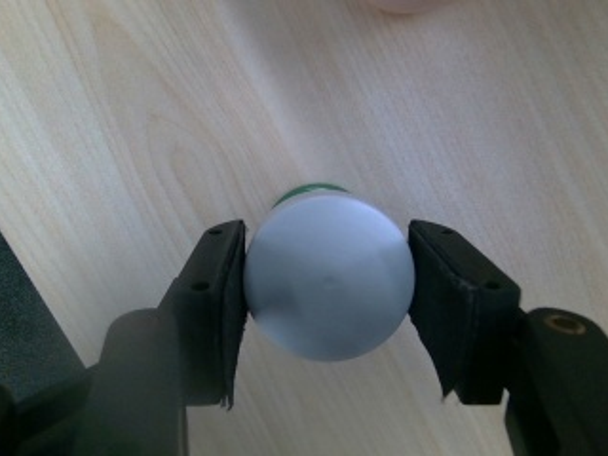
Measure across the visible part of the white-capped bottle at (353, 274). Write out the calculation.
True span ≈ 3.5 cm
Edges: (246, 274), (413, 274)
Span in pixels = 413 - 246 = 167 px
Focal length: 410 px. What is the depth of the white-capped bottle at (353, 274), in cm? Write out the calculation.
Distance from the camera = focal length · true span / span in pixels = 410 · 3.5 / 167 = 8.6 cm
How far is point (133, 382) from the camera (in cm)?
5.5
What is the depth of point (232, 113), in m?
0.143
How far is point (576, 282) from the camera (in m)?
0.152
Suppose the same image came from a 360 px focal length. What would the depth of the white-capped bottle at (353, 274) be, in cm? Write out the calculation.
Distance from the camera = focal length · true span / span in pixels = 360 · 3.5 / 167 = 7.5 cm
